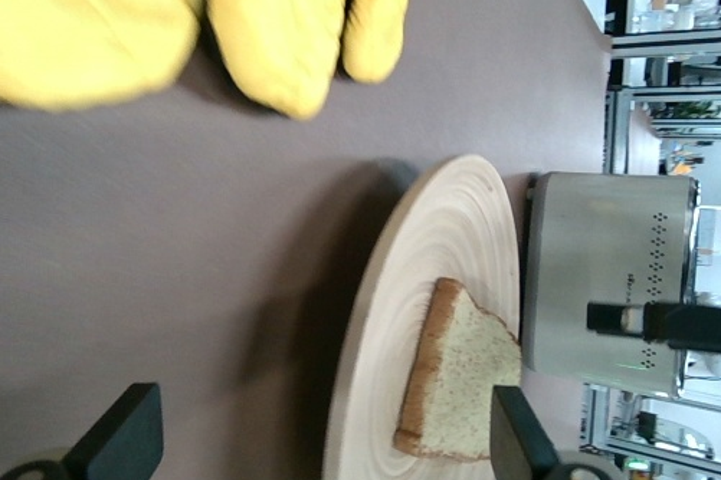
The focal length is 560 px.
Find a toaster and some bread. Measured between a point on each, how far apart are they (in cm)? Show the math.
Toaster: pixel (609, 280), depth ≈ 60.5 cm
Bread: pixel (465, 372), depth ≈ 38.2 cm
Difference across the image ≈ 20.1 cm
Depth difference = 60.5 - 38.2 = 22.3 cm
Total distance = sqrt(difference across the image^2 + depth difference^2) = sqrt(20.1^2 + 22.3^2) = 30.0 cm
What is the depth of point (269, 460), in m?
0.259
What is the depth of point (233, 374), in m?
0.234
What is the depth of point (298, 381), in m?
0.276
